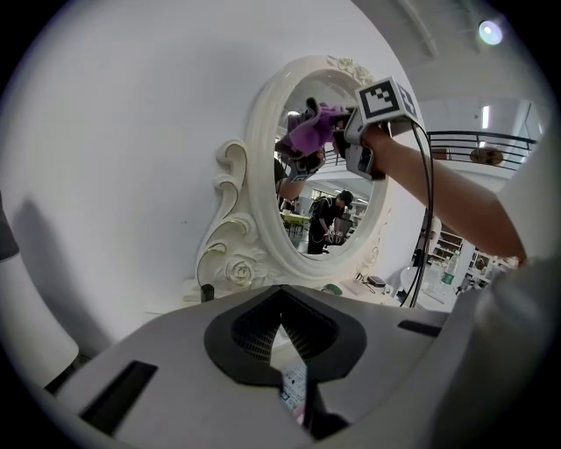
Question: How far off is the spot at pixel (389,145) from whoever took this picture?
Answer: 16.5 cm

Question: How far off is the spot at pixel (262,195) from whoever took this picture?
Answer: 22.7 cm

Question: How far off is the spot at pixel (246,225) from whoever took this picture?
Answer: 23.1 cm

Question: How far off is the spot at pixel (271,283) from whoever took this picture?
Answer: 29.9 cm

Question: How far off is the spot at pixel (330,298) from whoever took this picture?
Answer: 7.9 cm

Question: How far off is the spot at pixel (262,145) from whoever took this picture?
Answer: 20.5 cm

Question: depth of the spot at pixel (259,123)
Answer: 19.3 cm

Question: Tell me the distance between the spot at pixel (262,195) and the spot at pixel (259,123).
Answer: 12.6 cm

